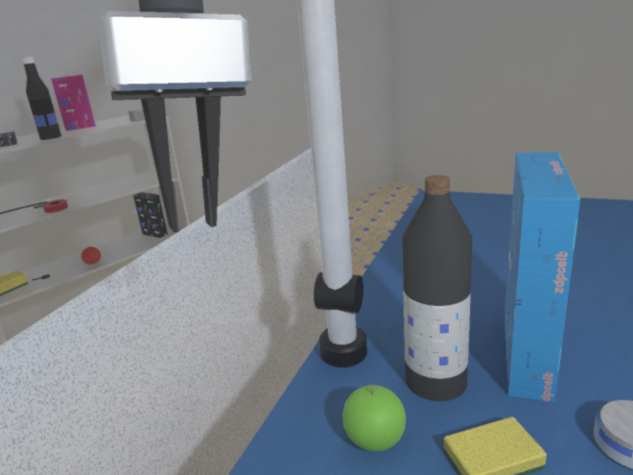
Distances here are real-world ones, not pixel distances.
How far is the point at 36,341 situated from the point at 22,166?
2052mm

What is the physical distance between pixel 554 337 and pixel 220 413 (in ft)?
2.24

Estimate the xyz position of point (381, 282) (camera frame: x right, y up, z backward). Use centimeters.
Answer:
(13.2, -9.2, -101.8)

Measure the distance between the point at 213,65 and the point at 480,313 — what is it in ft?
2.32

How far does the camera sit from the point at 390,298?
3.142ft

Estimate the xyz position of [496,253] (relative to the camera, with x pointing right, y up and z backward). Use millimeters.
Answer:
(392, -35, -1090)

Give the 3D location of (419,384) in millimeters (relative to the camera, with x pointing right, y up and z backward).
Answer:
(145, -206, -704)

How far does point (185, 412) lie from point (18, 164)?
193.2 centimetres

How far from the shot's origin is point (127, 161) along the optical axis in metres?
2.66

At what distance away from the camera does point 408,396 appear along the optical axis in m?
0.71

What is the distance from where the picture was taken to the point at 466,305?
65.5 cm

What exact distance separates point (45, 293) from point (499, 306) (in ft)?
7.84

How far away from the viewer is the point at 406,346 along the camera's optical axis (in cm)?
70.9

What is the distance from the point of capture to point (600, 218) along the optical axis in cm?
121.1

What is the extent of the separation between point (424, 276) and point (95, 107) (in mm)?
2349

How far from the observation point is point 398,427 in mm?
605

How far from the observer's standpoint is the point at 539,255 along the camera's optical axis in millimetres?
604

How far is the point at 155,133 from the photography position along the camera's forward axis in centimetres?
33.9
